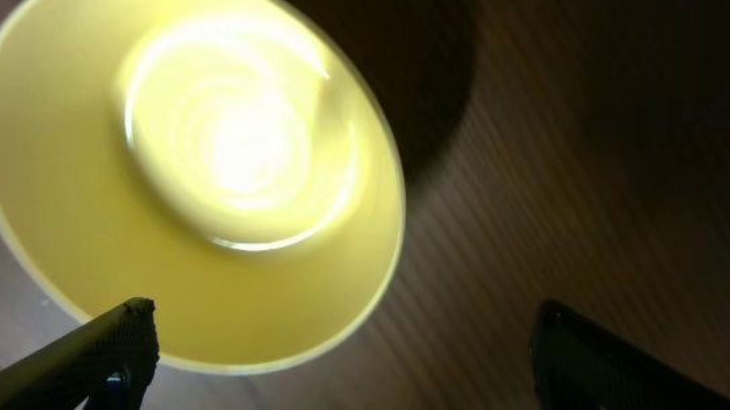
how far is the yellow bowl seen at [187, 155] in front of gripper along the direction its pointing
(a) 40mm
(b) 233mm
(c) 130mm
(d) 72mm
d
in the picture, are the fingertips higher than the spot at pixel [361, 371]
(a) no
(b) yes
b
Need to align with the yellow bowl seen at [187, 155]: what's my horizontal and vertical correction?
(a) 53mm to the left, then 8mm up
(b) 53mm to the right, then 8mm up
a
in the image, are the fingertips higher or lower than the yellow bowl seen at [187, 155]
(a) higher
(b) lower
b
